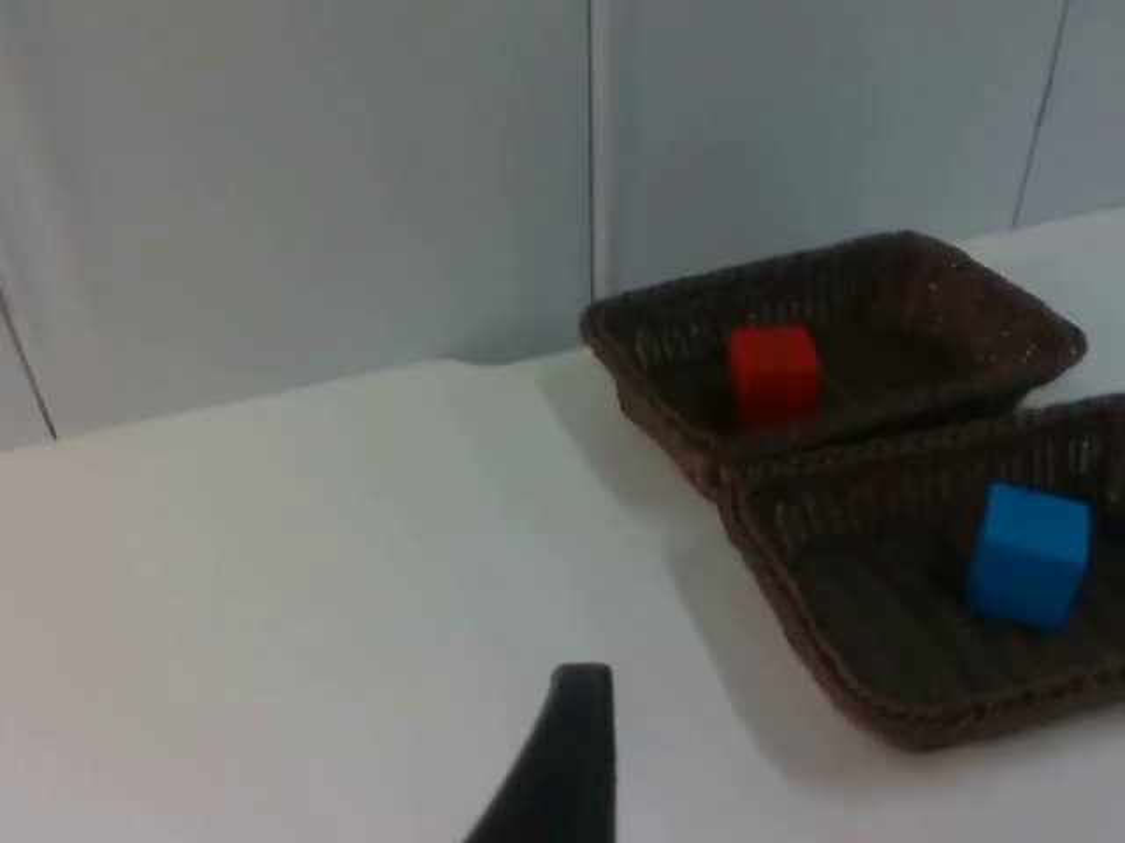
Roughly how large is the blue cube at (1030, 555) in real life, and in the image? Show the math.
Physical size: about 6.9 cm
Endpoints: (1014, 621), (1046, 494)
Size in pixels = sqrt((1046 - 1014)^2 + (621 - 494)^2) = 131 px
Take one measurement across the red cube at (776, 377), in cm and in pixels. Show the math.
Physical size: about 5.5 cm
Endpoints: (730, 380), (820, 375)
Size in pixels = sqrt((820 - 730)^2 + (380 - 375)^2) = 90 px
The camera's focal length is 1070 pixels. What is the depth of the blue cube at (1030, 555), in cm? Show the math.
Depth = focal length * physical size / size in pixels = 1070 * 6.9 / 131 = 56.4 cm
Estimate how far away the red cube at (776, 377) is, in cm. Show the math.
Depth = focal length * physical size / size in pixels = 1070 * 5.5 / 90 = 65.4 cm
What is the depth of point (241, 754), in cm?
53.3
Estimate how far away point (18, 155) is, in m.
0.633
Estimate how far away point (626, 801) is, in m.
0.506
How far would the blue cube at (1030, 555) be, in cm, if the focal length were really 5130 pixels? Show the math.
Depth = focal length * physical size / size in pixels = 5130 * 6.9 / 131 = 270.2 cm
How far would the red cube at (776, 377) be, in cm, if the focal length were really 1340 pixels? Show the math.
Depth = focal length * physical size / size in pixels = 1340 * 5.5 / 90 = 81.9 cm
